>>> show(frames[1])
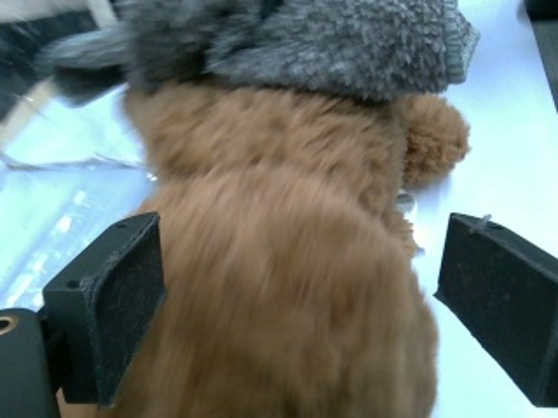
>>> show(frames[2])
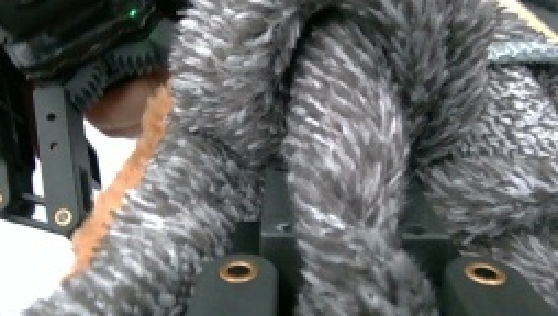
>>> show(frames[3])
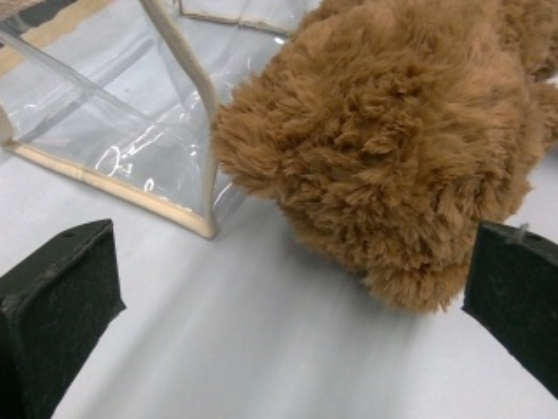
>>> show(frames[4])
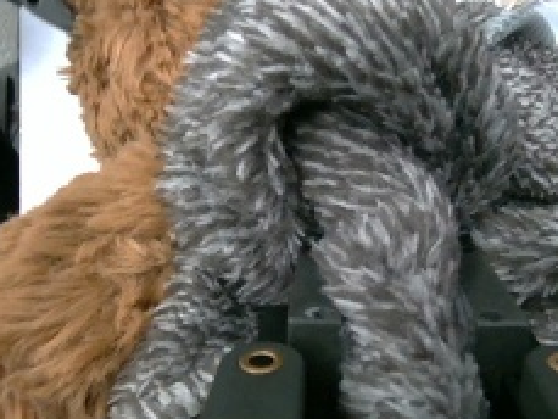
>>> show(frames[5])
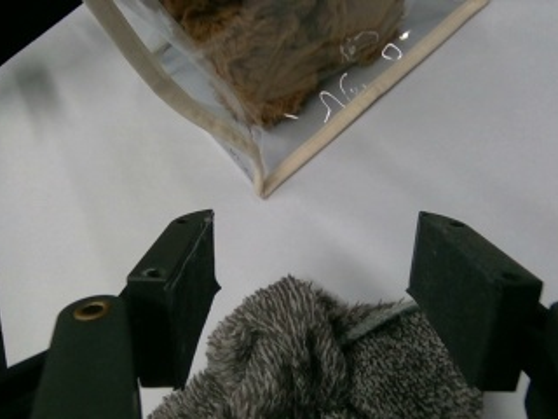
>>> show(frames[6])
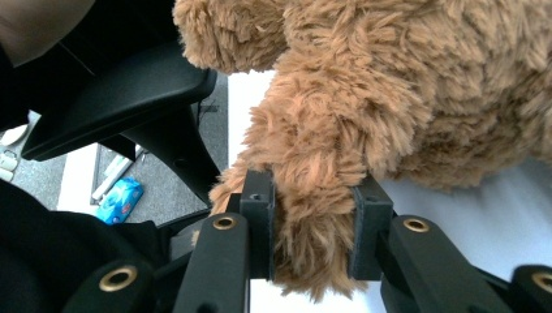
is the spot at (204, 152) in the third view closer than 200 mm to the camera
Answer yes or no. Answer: no
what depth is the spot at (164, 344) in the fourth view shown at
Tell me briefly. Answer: Estimated at 95 mm.
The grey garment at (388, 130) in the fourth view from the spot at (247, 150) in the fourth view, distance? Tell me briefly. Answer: I'd say 23 mm.
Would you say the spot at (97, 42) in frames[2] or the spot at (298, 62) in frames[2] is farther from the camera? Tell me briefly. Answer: I'd go with the spot at (97, 42) in frames[2].
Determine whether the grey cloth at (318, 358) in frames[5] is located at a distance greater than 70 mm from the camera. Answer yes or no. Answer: yes
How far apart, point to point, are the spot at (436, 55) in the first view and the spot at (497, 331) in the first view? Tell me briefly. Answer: Close to 125 mm.
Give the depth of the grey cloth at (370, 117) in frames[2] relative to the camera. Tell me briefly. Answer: Estimated at 79 mm.
